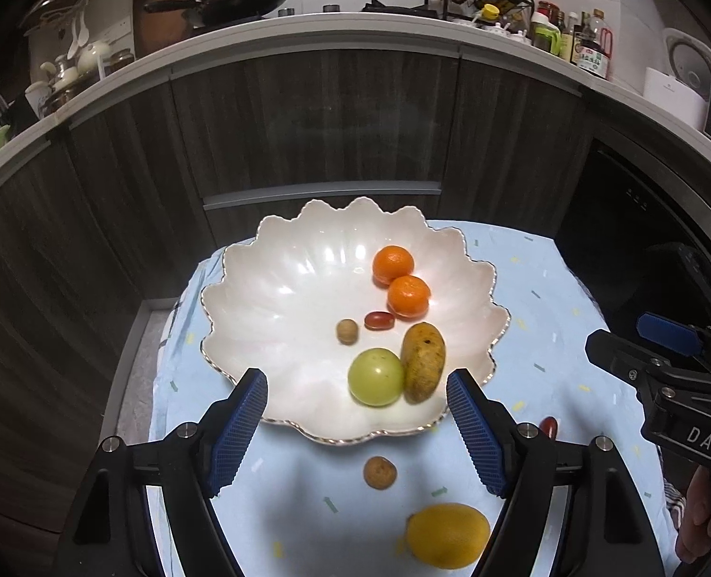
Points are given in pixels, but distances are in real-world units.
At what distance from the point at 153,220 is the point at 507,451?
32.95 inches

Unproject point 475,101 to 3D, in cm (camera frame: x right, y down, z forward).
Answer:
(25.5, -40.2, 48.7)

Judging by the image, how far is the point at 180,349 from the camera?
0.270 m

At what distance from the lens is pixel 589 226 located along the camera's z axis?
1.881 feet

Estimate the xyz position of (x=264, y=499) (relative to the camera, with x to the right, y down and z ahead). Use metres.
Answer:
(-0.074, 0.171, 0.181)

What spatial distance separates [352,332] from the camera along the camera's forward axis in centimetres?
28.0

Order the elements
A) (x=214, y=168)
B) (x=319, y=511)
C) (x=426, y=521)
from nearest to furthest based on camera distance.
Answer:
(x=426, y=521), (x=319, y=511), (x=214, y=168)

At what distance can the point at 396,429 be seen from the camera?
0.582ft

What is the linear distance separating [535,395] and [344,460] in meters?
0.200

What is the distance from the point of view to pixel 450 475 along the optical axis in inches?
7.81

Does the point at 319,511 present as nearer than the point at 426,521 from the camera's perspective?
No

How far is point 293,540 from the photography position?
0.158 metres

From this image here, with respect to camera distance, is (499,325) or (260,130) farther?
(260,130)

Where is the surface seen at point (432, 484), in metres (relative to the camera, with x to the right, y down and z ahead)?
(0.064, 0.162, 0.195)

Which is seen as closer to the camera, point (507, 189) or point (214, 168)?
point (214, 168)

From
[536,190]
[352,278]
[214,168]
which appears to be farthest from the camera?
[536,190]

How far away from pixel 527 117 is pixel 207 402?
0.789 m

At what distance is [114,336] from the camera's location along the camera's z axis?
0.659 m

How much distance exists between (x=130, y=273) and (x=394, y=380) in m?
0.933

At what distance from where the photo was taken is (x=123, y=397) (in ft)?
2.193

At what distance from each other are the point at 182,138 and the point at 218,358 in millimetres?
544

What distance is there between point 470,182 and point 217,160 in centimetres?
59.3

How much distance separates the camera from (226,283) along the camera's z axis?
10.67 inches
